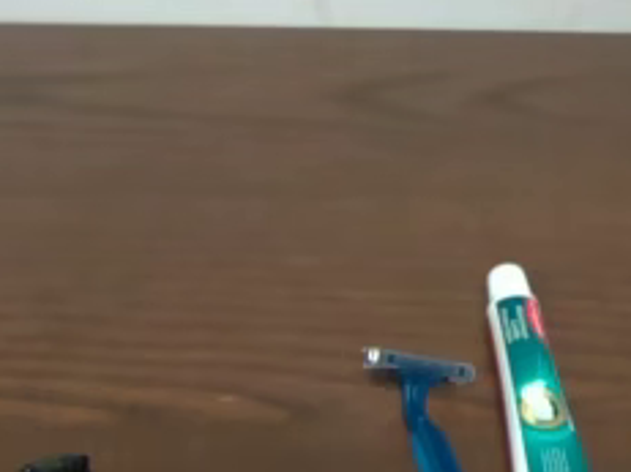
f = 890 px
which nearer the spot at pixel (296, 356) vs the spot at pixel (260, 175): spot at pixel (296, 356)
which nearer the spot at pixel (96, 85) vs the spot at pixel (274, 405): spot at pixel (274, 405)
which nearer the spot at pixel (405, 279) vs the spot at pixel (47, 165): spot at pixel (405, 279)
measured distance the spot at pixel (47, 165) to the spot at pixel (296, 356) (centimeters): 19.6
viewer distance to the spot at pixel (561, 241) (centimeters): 40.2
the spot at pixel (96, 85) to the spot at pixel (260, 175) dist (centimeters): 14.5
